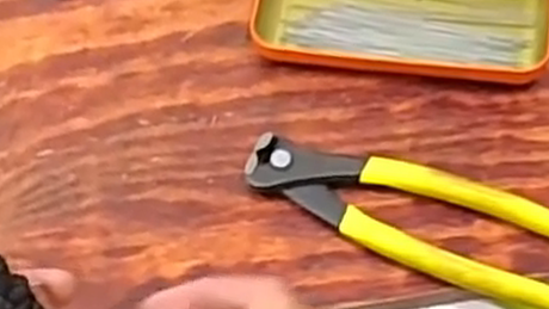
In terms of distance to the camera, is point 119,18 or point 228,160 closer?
point 228,160

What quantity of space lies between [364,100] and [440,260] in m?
0.097

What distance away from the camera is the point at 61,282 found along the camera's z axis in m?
0.355

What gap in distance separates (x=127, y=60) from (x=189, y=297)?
0.161 metres

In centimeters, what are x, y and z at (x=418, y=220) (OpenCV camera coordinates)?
(6.5, 3.0, 42.0)

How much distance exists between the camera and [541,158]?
434mm

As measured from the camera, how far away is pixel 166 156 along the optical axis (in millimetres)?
448

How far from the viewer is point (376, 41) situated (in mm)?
480

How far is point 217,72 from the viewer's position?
18.62 inches

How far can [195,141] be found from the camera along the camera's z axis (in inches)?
17.77

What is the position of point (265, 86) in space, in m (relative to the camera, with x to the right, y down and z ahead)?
(-0.004, -0.033, 0.466)

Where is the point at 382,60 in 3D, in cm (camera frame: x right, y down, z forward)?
(5.4, -4.6, 46.3)

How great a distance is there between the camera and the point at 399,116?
44.9 centimetres

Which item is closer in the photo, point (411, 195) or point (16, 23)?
point (411, 195)

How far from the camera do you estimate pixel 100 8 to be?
502 millimetres

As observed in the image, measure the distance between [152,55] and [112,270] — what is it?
4.73 inches

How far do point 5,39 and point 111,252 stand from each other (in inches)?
5.60

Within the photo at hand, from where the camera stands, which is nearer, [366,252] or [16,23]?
[366,252]

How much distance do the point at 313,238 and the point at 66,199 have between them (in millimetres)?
117

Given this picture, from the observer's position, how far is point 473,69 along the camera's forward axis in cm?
45.2
